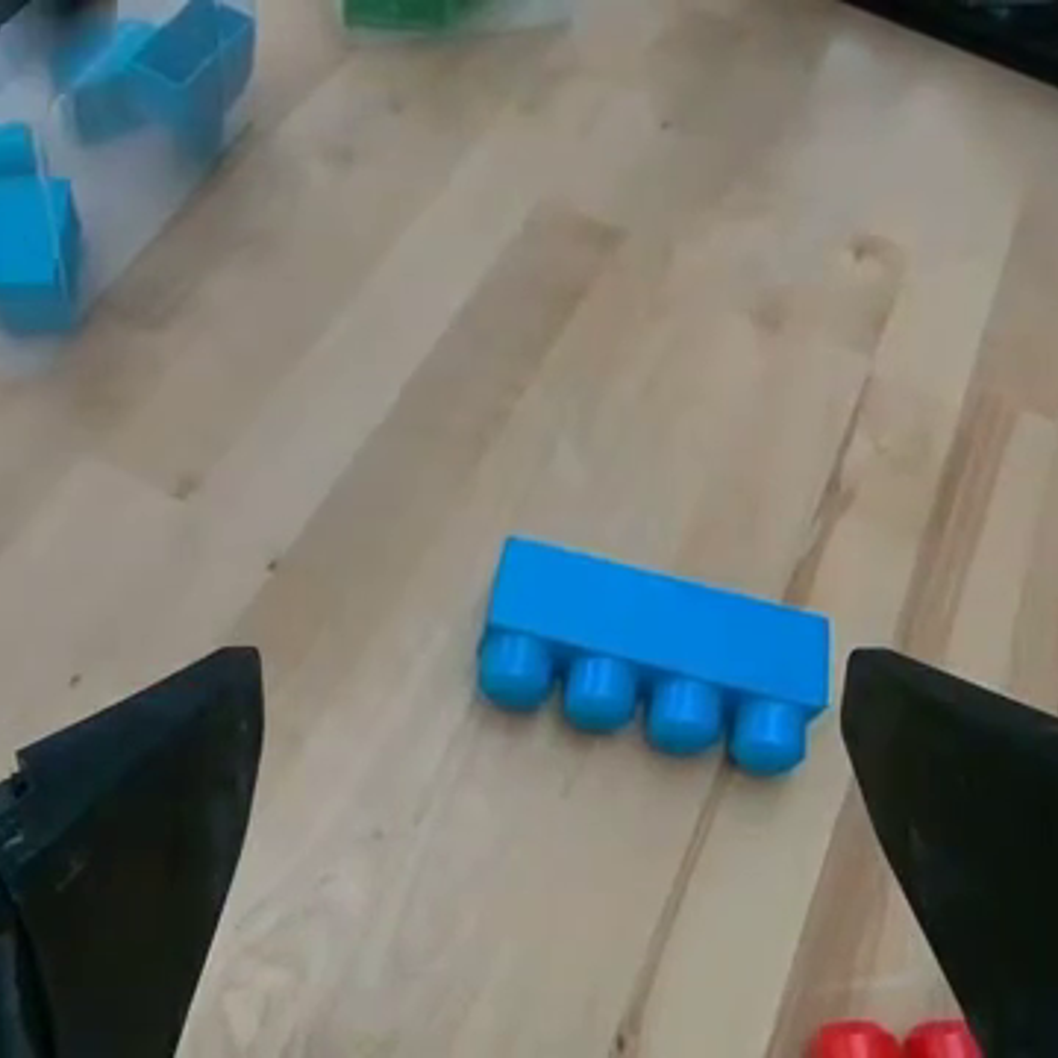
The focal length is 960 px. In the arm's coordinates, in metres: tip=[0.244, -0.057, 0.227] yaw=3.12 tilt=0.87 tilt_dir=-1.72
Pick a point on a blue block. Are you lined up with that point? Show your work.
Blue block: pixel (653, 653)
Spot straight below the gripper: (373, 946)
Error right in the image: about 0.096 m
Error up in the image: about 0.097 m
Image right, in the arm's axes = (cos(yaw), sin(yaw)) = (cos(3.12), sin(3.12)) = (-1.000, 0.022)
Image up, in the arm's axes = (-sin(yaw), cos(yaw)) = (-0.022, -1.000)
Move = error right * image right + error up * image up = 0.096 * (-1.000, 0.022) + 0.097 * (-0.022, -1.000) = (-0.098, -0.095) m
New position = tip + move = (0.244, -0.057) + (-0.098, -0.095) = (0.146, -0.152) m
Distance to move = sqrt((-0.098)^2 + (-0.095)^2) = 0.136 m
Lined up (within 0.02 m)? 0.136 >= 0.02, so no
